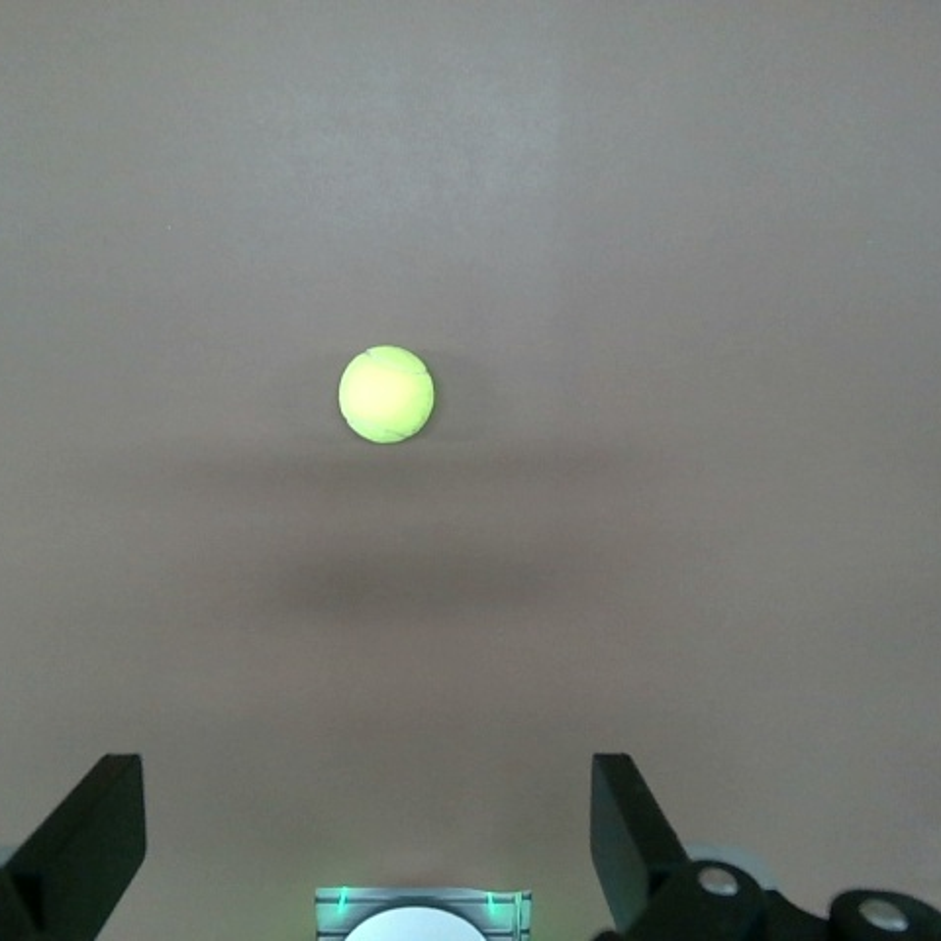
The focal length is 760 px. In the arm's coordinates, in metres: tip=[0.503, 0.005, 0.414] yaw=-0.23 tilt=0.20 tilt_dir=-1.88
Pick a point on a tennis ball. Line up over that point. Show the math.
Tennis ball: pixel (387, 383)
Spot straight below the gripper: (409, 418)
Gap right in the picture ≈ -0.014 m
Gap up in the picture ≈ 0.024 m
Picture right, in the arm's axes = (cos(yaw), sin(yaw)) = (cos(-0.23), sin(-0.23)) = (0.974, -0.228)
Picture up, in the arm's axes = (-sin(yaw), cos(yaw)) = (0.228, 0.974)
Move = gap right × picture right + gap up × picture up = -0.014 × (0.974, -0.228) + 0.024 × (0.228, 0.974) = (-0.008, 0.027) m
Goal = tip + move = (0.503, 0.005) + (-0.008, 0.027) = (0.495, 0.032) m
Length of the move = √((-0.008)² + 0.027²) = 0.028 m
Lined up before the move (within 0.02 m)? 0.028 ≥ 0.02, so no
